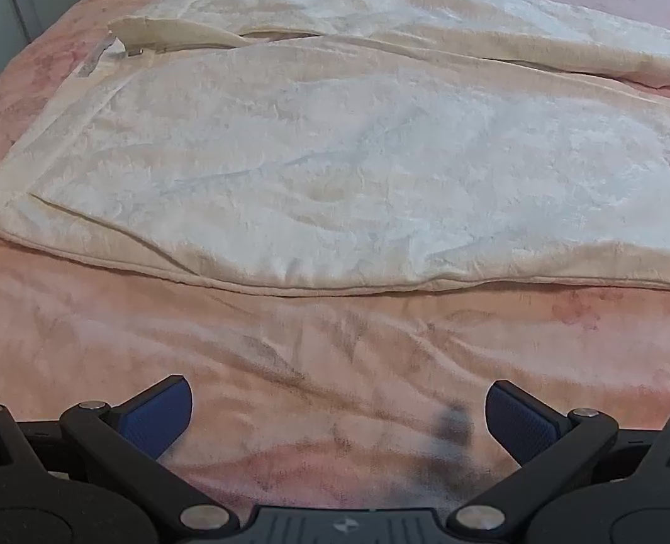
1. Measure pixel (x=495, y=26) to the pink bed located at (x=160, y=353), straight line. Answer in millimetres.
386 mm
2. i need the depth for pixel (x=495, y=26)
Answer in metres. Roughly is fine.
0.37 m
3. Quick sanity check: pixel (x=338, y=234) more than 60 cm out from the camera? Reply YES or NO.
NO
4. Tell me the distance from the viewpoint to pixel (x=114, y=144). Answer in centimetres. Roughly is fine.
27 cm
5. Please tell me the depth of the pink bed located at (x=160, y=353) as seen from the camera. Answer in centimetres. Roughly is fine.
20 cm
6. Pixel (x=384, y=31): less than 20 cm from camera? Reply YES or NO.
NO
